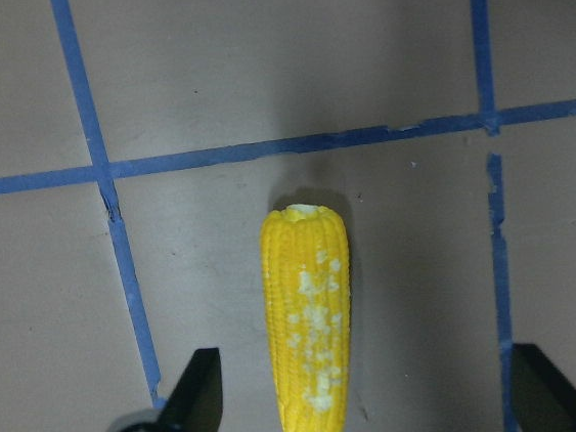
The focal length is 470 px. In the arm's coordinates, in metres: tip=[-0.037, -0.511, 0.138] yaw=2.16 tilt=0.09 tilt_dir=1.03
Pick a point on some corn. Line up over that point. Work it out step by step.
Corn: at (305, 253)
Where the gripper would land: (341, 255)
Gap right in the image ≈ -0.020 m
Gap up in the image ≈ 0.004 m
Image right, in the arm's axes = (cos(yaw), sin(yaw)) = (cos(2.16), sin(2.16)) = (-0.556, 0.831)
Image up, in the arm's axes = (-sin(yaw), cos(yaw)) = (-0.831, -0.556)
Move = gap right × image right + gap up × image up = -0.020 × (-0.556, 0.831) + 0.004 × (-0.831, -0.556) = (0.008, -0.019) m
New position = tip + move = (-0.037, -0.511) + (0.008, -0.019) = (-0.029, -0.530) m
Length of the move = √(0.008² + (-0.019)²) = 0.021 m
Lined up before the move (within 0.02 m)? 0.021 ≥ 0.02, so no
